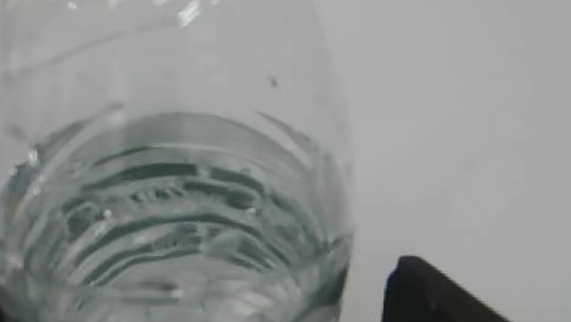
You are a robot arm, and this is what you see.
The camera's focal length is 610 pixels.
> Does the extended centerline of the gripper come within 20 millimetres of the bottle at 132,50?
no
> The bottle at 132,50 — how far ahead of the fingertips along the approach axis? No need to be exact. Write numbers in words.
two hundred thirty-seven millimetres
